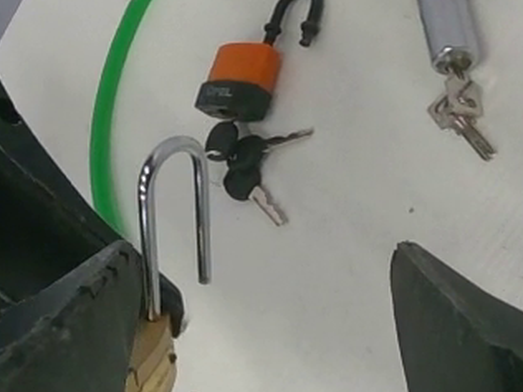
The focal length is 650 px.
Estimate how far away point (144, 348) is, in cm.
17.9
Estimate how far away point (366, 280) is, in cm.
30.1
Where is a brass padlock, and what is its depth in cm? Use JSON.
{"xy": [154, 359], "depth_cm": 17.9}
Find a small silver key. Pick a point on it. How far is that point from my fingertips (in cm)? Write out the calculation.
Where the fingertips would meet: at (266, 254), depth ~ 14.9 cm
Small silver key: at (455, 111), depth ~ 28.3 cm
Forward = object depth - fingertip depth = 28.3 - 14.9 = 13.4 cm
Right of the fingertips ~ 8.2 cm
Down from the fingertips ~ -4.7 cm
Total distance = sqrt(forward**2 + right**2 + down**2) = sqrt(13.4**2 + 8.2**2 + (-4.7)**2) = 16.4 cm
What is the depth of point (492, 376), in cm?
8.1
